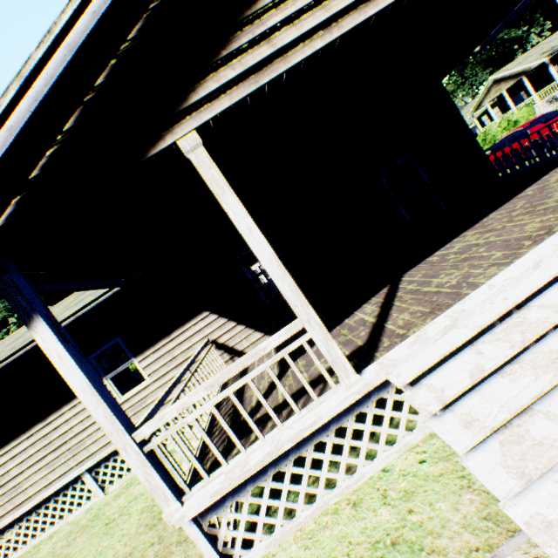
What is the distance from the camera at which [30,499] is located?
786 centimetres

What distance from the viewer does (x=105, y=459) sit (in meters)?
8.05

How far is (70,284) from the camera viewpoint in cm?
473

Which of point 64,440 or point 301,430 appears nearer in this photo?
point 301,430

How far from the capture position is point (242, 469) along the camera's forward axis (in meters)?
3.12

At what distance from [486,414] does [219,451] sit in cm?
280

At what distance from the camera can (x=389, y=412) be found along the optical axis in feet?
11.2

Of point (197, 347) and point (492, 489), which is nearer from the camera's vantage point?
point (492, 489)

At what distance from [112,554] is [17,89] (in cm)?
736

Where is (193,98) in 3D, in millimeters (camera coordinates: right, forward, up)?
(-953, 3098, 2009)

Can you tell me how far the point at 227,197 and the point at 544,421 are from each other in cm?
364

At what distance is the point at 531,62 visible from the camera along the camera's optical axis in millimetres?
29344

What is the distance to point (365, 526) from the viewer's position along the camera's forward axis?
2898 millimetres

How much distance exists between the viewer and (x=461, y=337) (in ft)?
9.89

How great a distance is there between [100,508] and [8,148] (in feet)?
29.7

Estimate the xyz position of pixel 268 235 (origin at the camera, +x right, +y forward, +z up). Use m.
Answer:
(-0.32, 8.16, 1.26)

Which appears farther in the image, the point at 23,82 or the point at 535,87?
the point at 535,87

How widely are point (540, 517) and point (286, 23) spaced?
5088mm

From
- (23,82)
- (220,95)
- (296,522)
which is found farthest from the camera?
(296,522)

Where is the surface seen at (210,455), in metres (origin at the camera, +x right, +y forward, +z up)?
(-0.99, 4.05, -2.57)

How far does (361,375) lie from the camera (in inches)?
133

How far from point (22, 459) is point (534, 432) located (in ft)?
37.6

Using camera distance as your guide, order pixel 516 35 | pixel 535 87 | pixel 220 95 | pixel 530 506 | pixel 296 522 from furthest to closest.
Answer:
pixel 516 35 → pixel 535 87 → pixel 296 522 → pixel 220 95 → pixel 530 506
